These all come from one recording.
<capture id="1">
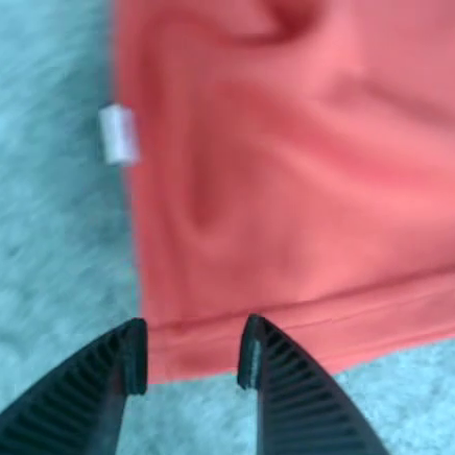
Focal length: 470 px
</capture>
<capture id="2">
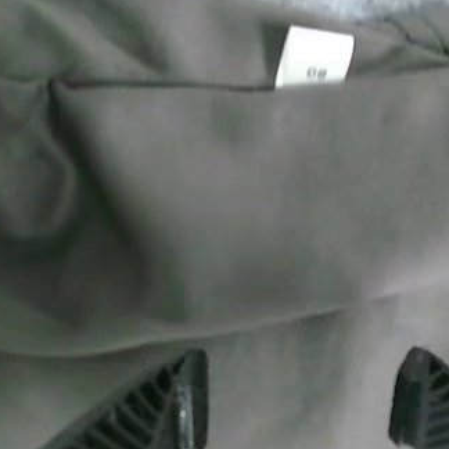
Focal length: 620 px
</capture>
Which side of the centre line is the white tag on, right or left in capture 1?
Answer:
left
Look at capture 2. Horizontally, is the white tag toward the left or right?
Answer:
right
